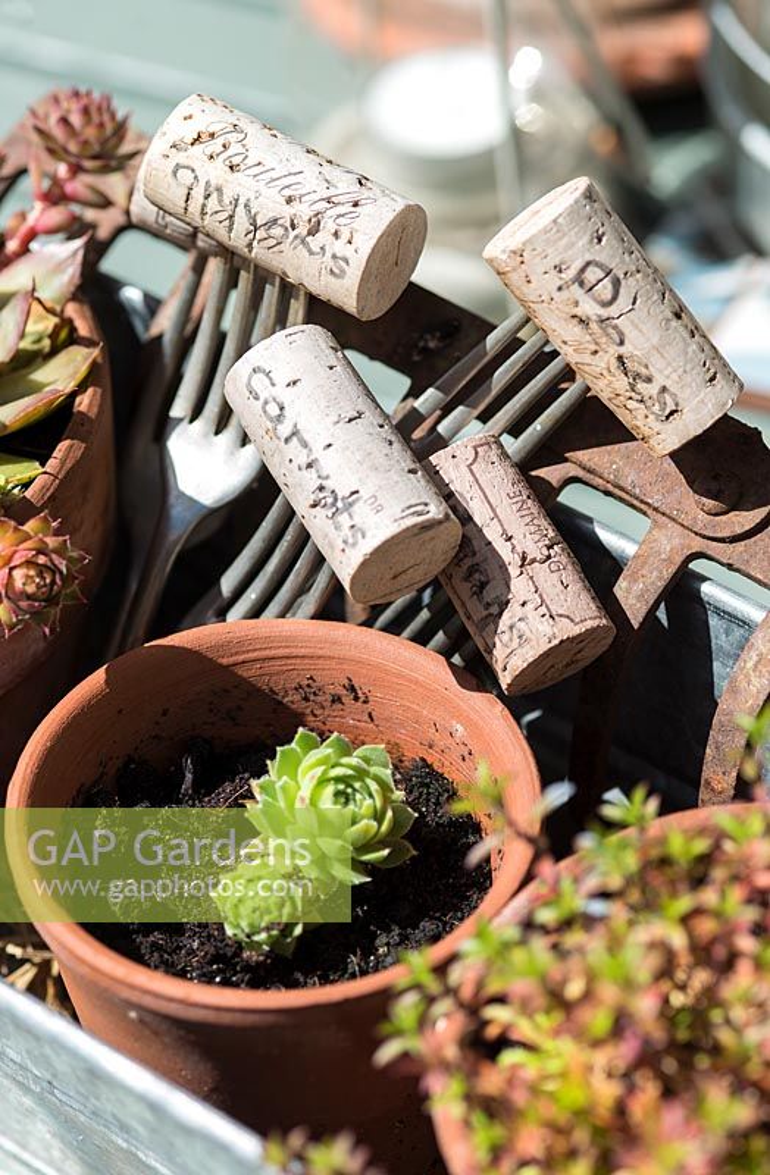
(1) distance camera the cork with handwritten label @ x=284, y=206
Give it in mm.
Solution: 350 millimetres
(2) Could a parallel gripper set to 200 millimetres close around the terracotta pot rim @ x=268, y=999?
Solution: yes
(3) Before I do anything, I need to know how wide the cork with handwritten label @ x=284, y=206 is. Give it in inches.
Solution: 0.8 inches
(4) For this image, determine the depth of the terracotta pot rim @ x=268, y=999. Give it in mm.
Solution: 309 millimetres
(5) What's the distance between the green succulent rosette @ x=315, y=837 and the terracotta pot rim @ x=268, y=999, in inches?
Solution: 1.1 inches
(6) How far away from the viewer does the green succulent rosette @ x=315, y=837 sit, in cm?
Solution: 32.7 centimetres
